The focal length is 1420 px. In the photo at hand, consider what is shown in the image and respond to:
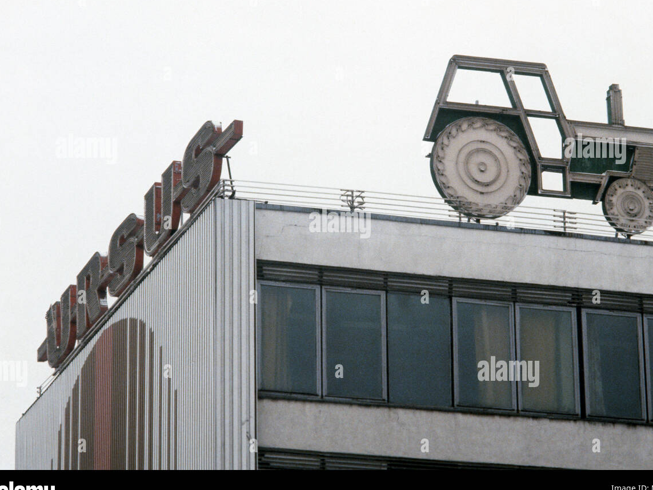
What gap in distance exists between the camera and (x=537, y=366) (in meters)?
36.4

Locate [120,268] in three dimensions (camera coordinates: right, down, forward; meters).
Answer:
(-6.02, 0.69, 41.71)

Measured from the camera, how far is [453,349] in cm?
3553

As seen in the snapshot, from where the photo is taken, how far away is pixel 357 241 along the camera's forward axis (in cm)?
3521

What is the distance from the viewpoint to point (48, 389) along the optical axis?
1894 inches

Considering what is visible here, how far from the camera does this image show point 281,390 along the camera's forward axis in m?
33.7

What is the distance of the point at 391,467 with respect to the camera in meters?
34.2

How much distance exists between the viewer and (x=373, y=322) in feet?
115

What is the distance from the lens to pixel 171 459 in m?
35.0

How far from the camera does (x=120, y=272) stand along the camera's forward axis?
137ft

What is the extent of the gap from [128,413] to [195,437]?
17.9 feet

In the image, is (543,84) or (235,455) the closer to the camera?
(235,455)

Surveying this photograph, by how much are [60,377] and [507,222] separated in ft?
56.2

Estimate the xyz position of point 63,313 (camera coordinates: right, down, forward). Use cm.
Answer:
(-884, 229, 4792)

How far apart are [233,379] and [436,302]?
596cm

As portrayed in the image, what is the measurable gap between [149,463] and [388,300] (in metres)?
7.51

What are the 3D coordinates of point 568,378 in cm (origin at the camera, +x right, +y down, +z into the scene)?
(623, 342, 3653)

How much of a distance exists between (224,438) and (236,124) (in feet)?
25.9

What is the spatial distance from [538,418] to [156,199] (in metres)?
11.9
